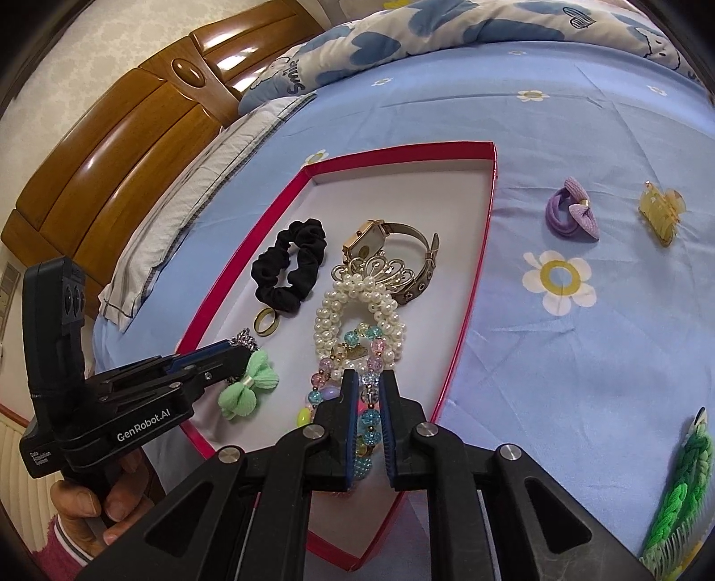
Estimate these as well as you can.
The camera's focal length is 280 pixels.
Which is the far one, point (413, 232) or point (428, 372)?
point (413, 232)
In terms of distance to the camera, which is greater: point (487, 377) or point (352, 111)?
point (352, 111)
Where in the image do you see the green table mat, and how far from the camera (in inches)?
I don't see the green table mat anywhere in the frame.
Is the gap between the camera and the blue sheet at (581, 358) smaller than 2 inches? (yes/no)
no
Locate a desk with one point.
I can't find the desk in this picture.
